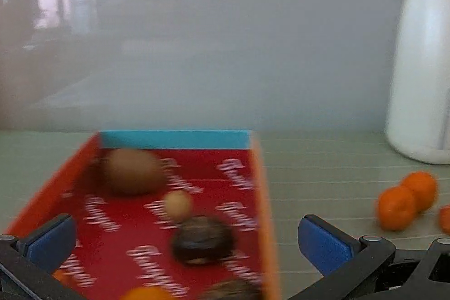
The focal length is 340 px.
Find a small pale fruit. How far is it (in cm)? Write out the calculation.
Location: (178, 206)
Endpoints: (165, 212), (189, 198)
Apparent span = sqrt((189 - 165)**2 + (212 - 198)**2) = 28 px
Real span ~ 2.5 cm
Depth = focal length * real span / apparent span = 340 * 2.5 / 28 = 30.4 cm
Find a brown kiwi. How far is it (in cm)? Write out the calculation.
Location: (133, 172)
Endpoints: (100, 172), (170, 172)
Apparent span = 170 - 100 = 70 px
Real span ~ 7.0 cm
Depth = focal length * real span / apparent span = 340 * 7.0 / 70 = 34.0 cm
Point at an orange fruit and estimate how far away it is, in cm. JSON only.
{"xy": [149, 299], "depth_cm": 17.4}
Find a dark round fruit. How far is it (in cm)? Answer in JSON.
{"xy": [201, 241], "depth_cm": 23.6}
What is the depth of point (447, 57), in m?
0.305
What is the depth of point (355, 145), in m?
0.425
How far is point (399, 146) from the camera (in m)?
0.383
